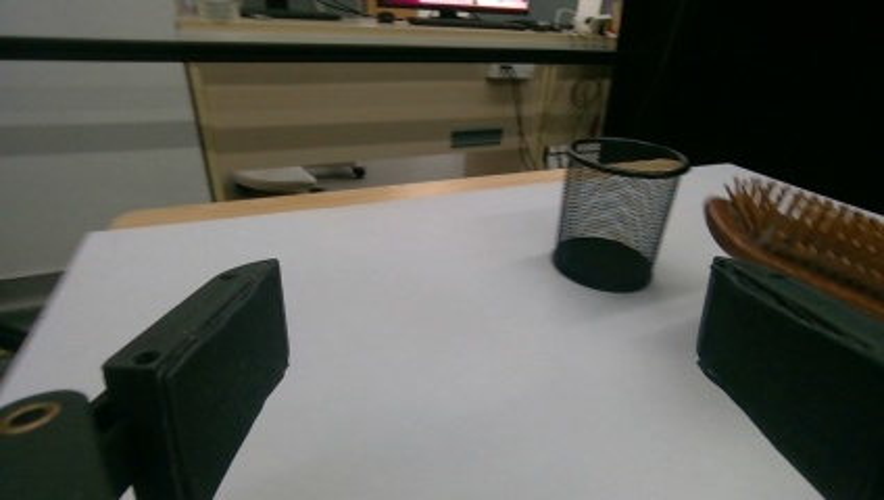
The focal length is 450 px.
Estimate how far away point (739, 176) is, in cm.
64.6
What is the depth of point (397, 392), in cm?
24.5
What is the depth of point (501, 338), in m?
0.291
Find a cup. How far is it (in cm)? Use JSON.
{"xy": [624, 171], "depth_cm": 30.1}
